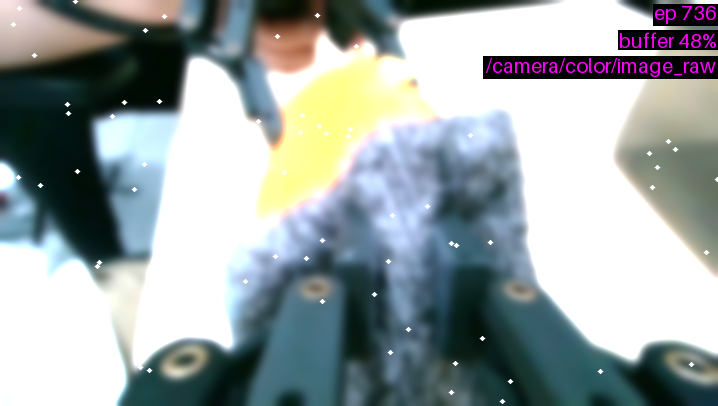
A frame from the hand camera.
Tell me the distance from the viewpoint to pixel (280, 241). 0.083 meters
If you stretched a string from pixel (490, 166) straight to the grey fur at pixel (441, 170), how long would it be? 0.011 meters
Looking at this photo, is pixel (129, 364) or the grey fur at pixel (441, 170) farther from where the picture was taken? Pixel (129, 364)
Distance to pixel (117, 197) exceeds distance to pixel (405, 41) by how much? 0.779 meters
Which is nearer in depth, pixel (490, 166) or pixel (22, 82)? Pixel (490, 166)
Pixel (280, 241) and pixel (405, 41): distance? 0.434 meters
